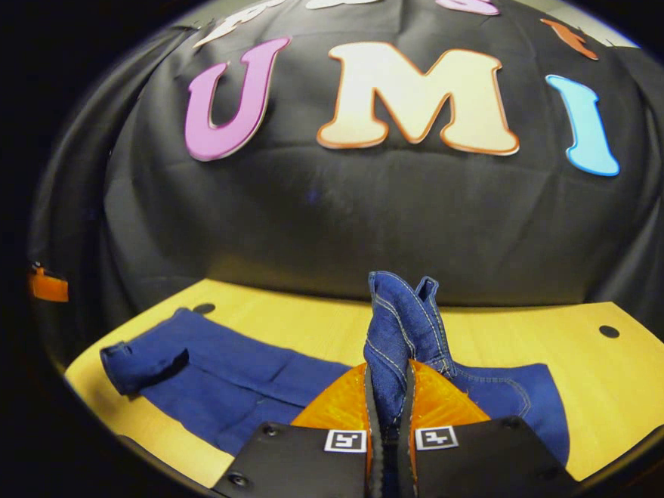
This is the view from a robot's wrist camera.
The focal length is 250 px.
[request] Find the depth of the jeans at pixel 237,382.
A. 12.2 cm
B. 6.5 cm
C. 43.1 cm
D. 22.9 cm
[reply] D.
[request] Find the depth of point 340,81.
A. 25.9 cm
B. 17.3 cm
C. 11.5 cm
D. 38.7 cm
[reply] D.
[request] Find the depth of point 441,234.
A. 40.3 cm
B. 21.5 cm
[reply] A.
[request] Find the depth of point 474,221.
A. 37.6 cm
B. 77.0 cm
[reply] A.
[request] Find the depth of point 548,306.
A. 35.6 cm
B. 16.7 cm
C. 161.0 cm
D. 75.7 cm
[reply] A.
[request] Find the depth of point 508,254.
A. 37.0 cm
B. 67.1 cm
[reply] A.
